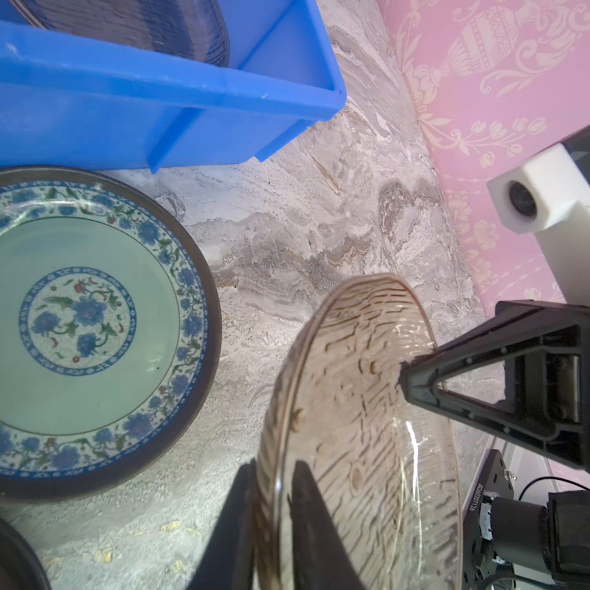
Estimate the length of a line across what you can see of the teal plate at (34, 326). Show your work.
Actual span: about 14.3 cm
Opposite edges: (23, 168), (43, 501)
Span in pixels = sqrt((43 - 23)^2 + (501 - 168)^2) = 334 px
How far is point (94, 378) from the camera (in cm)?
17.3
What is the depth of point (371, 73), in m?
0.485
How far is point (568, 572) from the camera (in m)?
0.327
